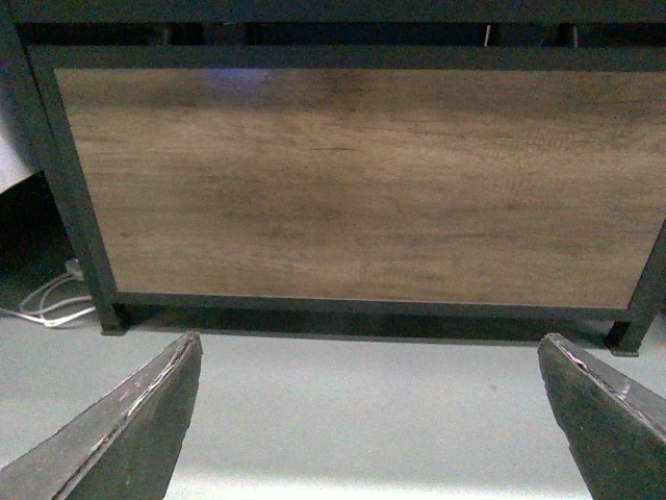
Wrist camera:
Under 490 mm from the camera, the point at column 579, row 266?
No

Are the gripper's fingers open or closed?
The gripper's fingers are open, with a wide gap between them.

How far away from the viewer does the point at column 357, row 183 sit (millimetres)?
Around 611 mm

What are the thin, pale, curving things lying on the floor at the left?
Cables

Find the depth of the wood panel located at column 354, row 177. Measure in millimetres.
Around 606 mm

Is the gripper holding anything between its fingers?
No, nothing.

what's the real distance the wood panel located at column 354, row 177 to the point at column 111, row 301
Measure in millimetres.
Around 507 mm

